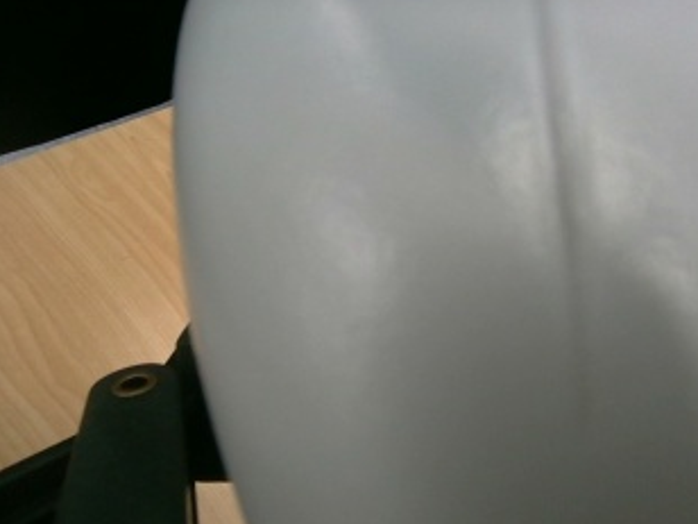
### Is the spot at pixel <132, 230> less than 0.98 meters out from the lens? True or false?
True

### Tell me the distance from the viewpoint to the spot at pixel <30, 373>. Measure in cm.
34.1 centimeters from the camera.

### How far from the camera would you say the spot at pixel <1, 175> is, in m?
The spot at pixel <1, 175> sits about 0.468 meters away.

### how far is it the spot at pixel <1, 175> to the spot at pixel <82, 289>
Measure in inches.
About 6.8 inches, straight-line.

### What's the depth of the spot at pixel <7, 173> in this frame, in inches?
The spot at pixel <7, 173> sits about 18.5 inches away.

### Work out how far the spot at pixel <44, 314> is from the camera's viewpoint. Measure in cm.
Depth: 37.2 centimeters.

